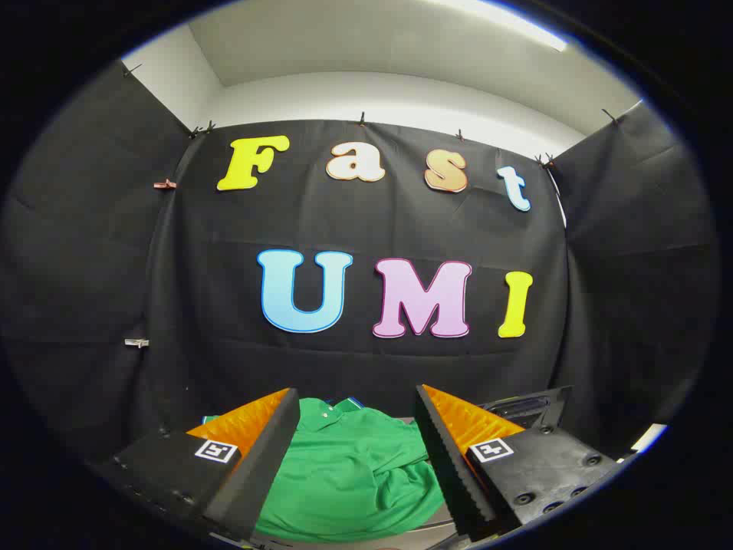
What's the camera's distance to the surface at x=481, y=368? Answer in a sentence.
The surface at x=481, y=368 is at a depth of 0.824 metres.
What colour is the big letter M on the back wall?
Pinkish purple
Find the distance between the black cloth wall seen at x=362, y=221 and the camera. Answer in a sentence.
The estimated depth of the black cloth wall seen at x=362, y=221 from the camera is 0.889 metres.
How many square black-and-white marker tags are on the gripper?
There are two marker tags on the gripper.
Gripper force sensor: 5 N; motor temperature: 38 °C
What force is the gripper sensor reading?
5 N
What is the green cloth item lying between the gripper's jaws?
It is a green shirt.
